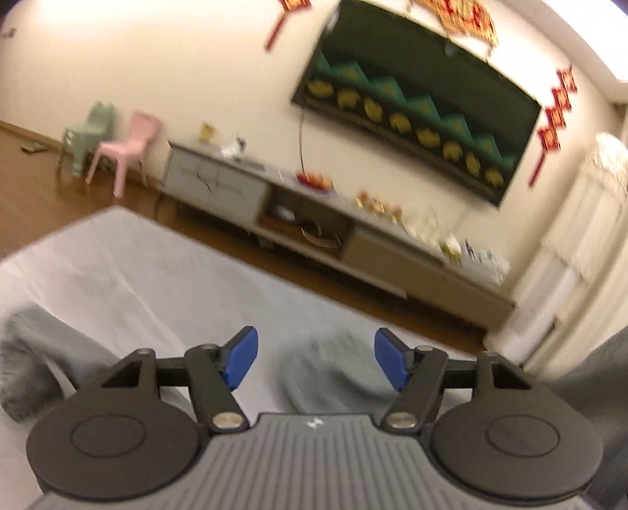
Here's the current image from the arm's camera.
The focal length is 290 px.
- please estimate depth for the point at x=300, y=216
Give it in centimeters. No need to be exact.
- 164 centimeters
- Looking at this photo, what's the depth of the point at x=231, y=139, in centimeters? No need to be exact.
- 162 centimeters
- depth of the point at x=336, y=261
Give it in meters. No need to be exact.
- 1.51 meters
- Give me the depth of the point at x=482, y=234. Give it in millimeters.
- 1715 millimeters
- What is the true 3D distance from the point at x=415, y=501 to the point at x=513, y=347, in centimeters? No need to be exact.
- 207 centimeters
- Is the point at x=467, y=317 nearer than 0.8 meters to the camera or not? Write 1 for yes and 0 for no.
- 0
